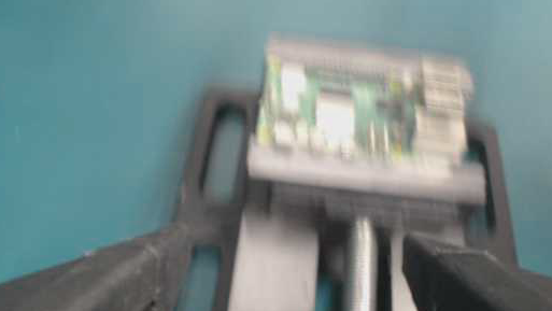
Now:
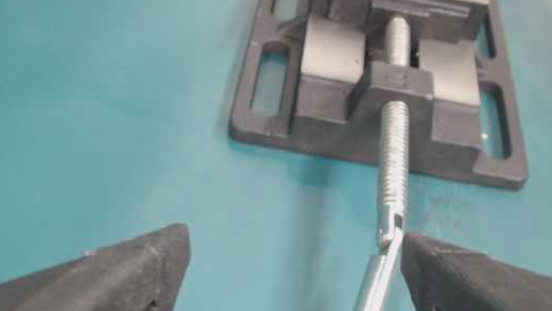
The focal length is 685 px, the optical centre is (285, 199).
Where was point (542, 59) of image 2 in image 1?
out of view
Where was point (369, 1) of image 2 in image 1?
[322, 202]
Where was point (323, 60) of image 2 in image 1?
[259, 297]
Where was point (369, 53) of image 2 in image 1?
[325, 258]
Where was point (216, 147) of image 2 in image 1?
out of view
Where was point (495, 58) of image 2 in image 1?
[495, 233]
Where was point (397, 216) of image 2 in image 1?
out of view
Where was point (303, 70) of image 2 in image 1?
out of view
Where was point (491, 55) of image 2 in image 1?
[487, 220]
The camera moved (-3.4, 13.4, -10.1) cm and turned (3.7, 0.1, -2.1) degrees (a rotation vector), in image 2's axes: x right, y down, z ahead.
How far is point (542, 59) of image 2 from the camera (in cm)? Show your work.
Same point in image 1: out of view, so can't triangulate
Estimated depth ≈ 46.7 cm
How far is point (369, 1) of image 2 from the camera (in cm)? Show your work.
Same point in image 1: (322, 202)
Lens distortion: small
Corrected for the turn = (322, 202) rotated by (-3.7, -0.1, 2.1) degrees = (320, 248)
Shift in y = 248 - 1 = 247 px
Pixels from centre = 248 - 199 = 49 px
Depth = (focal length * move down - pixels from centre * move ahead) / shift = (685 * 13.4 - 49 * (-10.1)) / 247 = (9179 - (-494.9)) / 247 = 9673.9 / 247 = 39.2 cm
